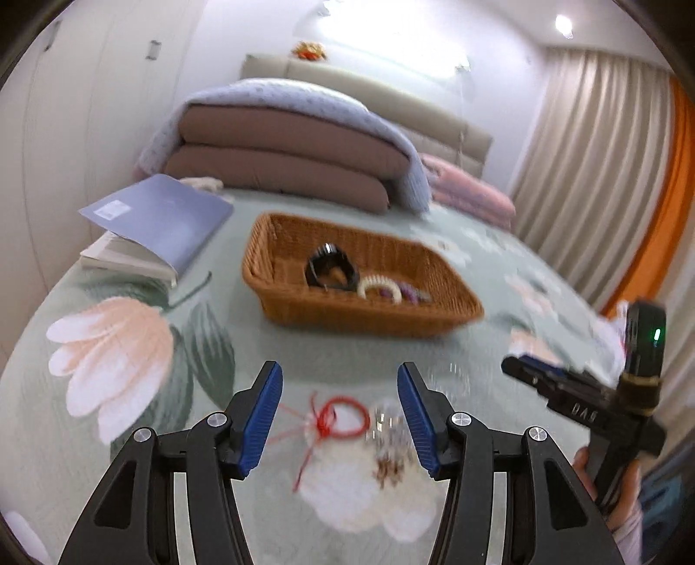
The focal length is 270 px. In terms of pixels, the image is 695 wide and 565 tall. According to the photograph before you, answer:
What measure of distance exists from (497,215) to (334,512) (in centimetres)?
163.6

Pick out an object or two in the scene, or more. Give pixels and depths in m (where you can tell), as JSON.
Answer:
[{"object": "blue book", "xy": [161, 222], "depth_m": 0.298}, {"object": "wicker basket", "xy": [435, 313], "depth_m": 0.265}, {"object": "black watch", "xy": [328, 267], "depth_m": 0.325}, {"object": "cream coil bracelet", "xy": [378, 283]}, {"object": "red string bracelet", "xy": [345, 417]}]

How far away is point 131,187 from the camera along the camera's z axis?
0.308 m

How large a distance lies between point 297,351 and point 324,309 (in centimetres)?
5.0

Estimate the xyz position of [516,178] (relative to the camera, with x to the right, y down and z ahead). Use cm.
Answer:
(158.4, -107.8, 187.7)

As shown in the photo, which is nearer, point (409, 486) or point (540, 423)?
point (409, 486)

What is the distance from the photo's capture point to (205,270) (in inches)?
12.23

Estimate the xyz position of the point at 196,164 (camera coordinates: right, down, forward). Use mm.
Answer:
(-346, -317, 516)

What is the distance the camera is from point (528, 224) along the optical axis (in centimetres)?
174.9

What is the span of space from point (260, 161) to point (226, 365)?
525 mm

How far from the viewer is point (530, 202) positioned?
5.650ft

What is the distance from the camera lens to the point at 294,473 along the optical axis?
160 mm

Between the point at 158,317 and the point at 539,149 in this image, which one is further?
the point at 539,149

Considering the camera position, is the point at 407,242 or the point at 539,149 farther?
the point at 539,149

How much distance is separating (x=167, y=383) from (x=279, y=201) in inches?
19.74

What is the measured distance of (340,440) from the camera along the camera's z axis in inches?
7.58

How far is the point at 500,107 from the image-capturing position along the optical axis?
1.532 meters

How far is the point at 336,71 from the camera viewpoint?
1.220m
